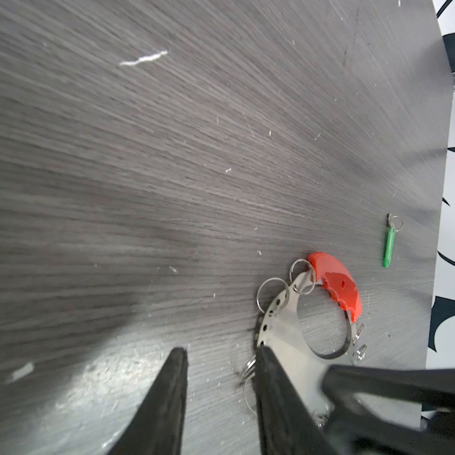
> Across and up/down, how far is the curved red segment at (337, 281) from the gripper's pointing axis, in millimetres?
Right 104 mm, down 56 mm.
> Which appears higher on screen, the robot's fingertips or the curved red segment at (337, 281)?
The curved red segment at (337, 281).
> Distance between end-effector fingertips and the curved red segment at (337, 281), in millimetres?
Around 161 mm.
